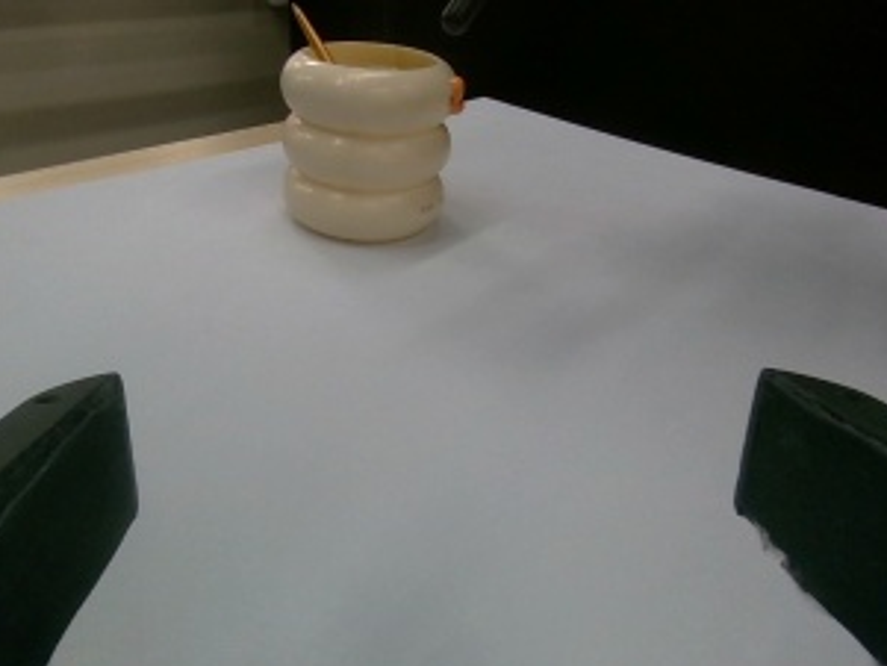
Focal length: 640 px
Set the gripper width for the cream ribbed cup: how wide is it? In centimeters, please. 9.6
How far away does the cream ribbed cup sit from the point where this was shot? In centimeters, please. 35.3
